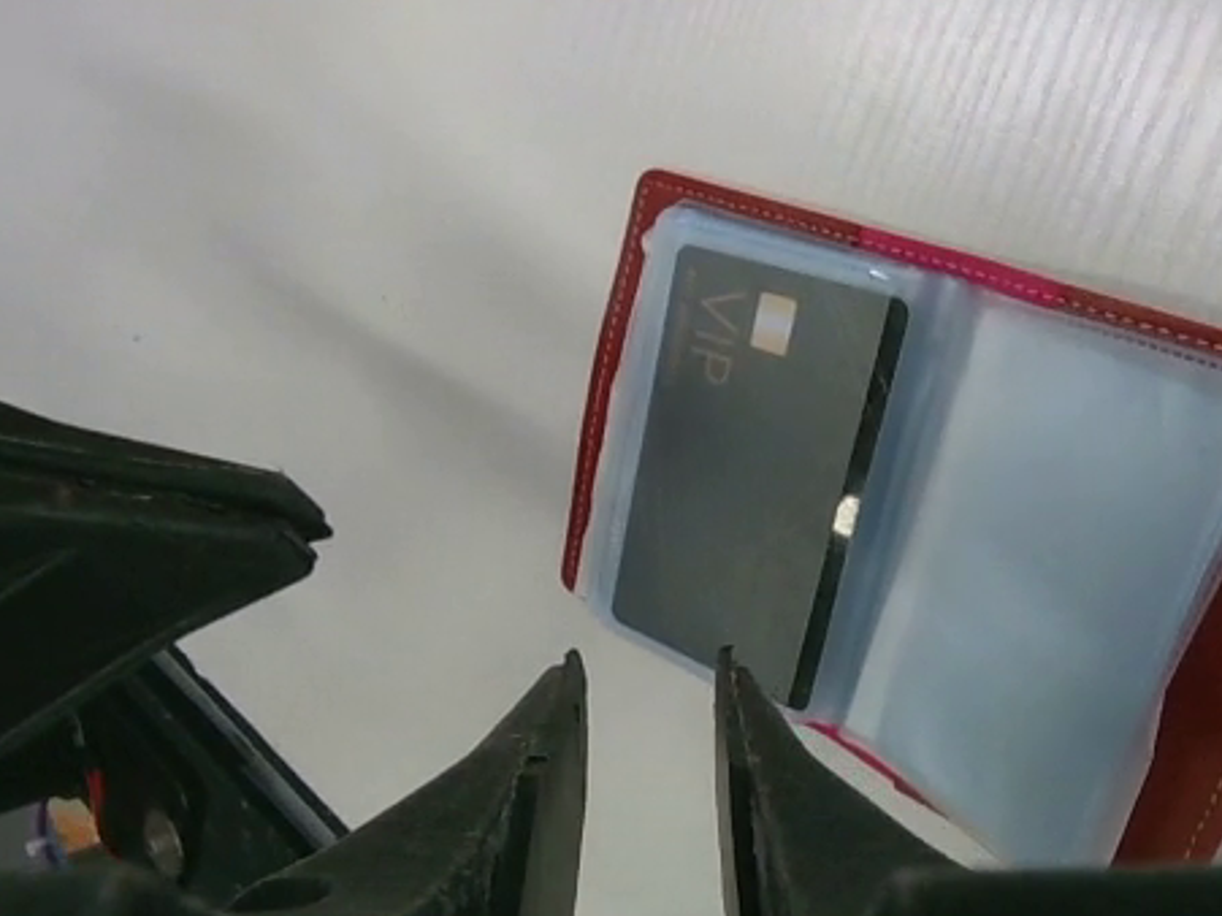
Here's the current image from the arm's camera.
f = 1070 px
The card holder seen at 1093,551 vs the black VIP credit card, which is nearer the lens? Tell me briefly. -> That's the card holder.
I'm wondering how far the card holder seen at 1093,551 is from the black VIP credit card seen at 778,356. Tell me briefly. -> Approximately 7.1 centimeters.
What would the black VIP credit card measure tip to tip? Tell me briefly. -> About 8.6 centimeters.
